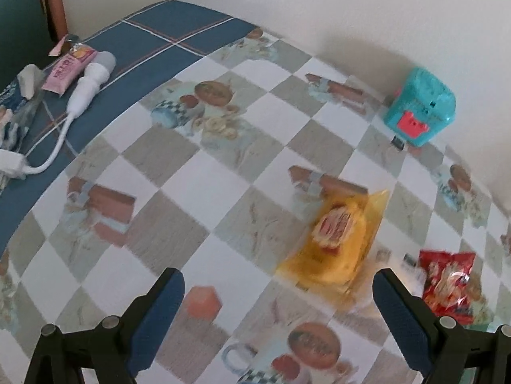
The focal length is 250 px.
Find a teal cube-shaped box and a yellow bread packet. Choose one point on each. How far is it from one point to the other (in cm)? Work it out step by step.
Teal cube-shaped box: pixel (423, 107), depth ≈ 25.5 cm
Yellow bread packet: pixel (330, 257), depth ≈ 17.6 cm
Gap in the image plane ≈ 21.8 cm
Depth gap = 25.5 - 17.6 = 7.9 cm
Distance = sqrt(gap in the image plane^2 + depth gap^2) = sqrt(21.8^2 + 7.9^2) = 23.2 cm
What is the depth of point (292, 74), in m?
0.33
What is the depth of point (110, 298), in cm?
16.6
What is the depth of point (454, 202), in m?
0.30
